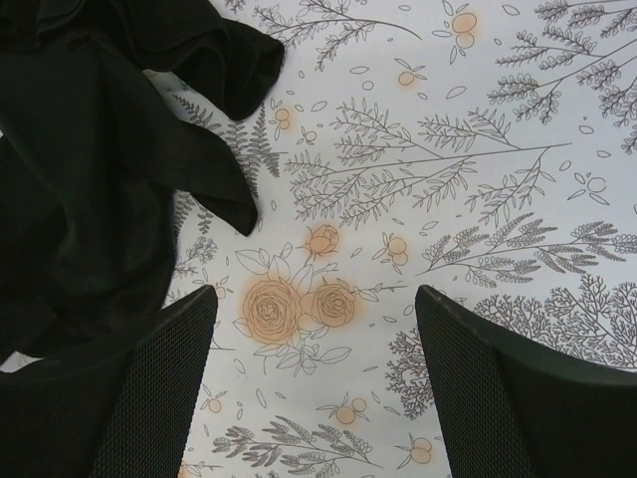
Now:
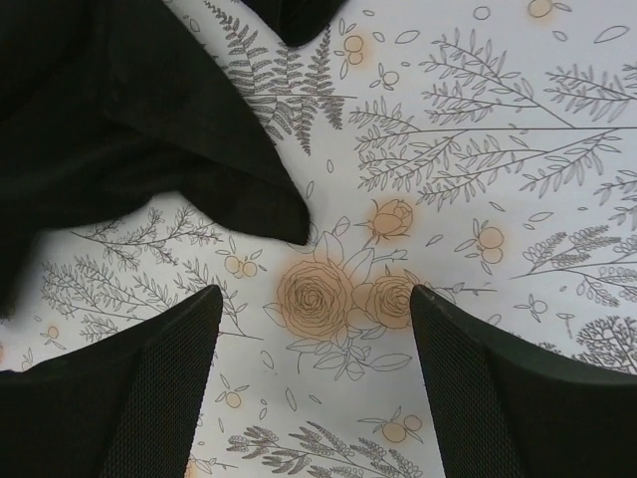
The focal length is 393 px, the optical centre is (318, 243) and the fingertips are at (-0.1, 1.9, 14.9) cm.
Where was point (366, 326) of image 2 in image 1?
[313, 327]
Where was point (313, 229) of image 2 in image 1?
[265, 255]
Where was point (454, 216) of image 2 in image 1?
[368, 232]
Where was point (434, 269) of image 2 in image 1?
[359, 275]
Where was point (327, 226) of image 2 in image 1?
[276, 251]
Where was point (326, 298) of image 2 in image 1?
[281, 308]
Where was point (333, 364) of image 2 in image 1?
[292, 363]
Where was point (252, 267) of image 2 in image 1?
[222, 291]
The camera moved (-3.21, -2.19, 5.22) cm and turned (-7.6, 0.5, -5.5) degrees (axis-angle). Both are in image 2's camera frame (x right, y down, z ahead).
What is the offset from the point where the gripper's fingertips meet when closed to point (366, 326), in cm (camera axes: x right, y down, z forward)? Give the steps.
Match in image 1: (313, 327)
Lens distortion: small
Without the rotation = (313, 327) rotated by (7.6, -0.5, 5.5) degrees = (304, 273)
Disparity in x = 304 - 366 = -62 px
Pixels from centre = 304 - 318 = -14 px
Depth = (focal length * move right - pixels from centre * move ahead) / disparity = (393 * (-3.21) - (-14) * 5.22) / (-62) = (-1261.53 - (-73.08)) / (-62) = -1188.45 / (-62) = 19.2 cm
Right of the camera = (x - centre x) * depth / focal length = (366 - 318) * 19.2 / 393 = 2.3 cm
Down from the camera = (y - centre y) * depth / focal length = (326 - 243) * 19.2 / 393 = 4.1 cm
From the fingertips = (right, down, depth) - fingertips = (2.3, 4.1, 19.2) - (-0.1, 1.9, 14.9) = (2.4, 2.2, 4.3) cm
Would closing now pinch that exact spot? no
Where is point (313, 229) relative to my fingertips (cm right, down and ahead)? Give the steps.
Match in image 1: (265, 255)
Lens distortion: small
Without the rotation = (265, 255) rotated by (7.6, -0.5, 5.5) degrees = (263, 197)
Disparity in x = 263 - 313 = -50 px
Pixels from centre = 263 - 318 = -55 px
Depth = (focal length * move right - pixels from centre * move ahead) / disparity = (393 * (-3.21) - (-55) * 5.22) / (-50) = (-1261.53 - (-287.1)) / (-50) = -974.43 / (-50) = 19.5 cm
Right of the camera = (x - centre x) * depth / focal length = (313 - 318) * 19.5 / 393 = -0.2 cm
Down from the camera = (y - centre y) * depth / focal length = (229 - 243) * 19.5 / 393 = -0.7 cm
From the fingertips = (right, down, depth) - fingertips = (-0.2, -0.7, 19.5) - (-0.1, 1.9, 14.9) = (-0.1, -2.6, 4.6) cm
Would closing now pinch that exact spot? no
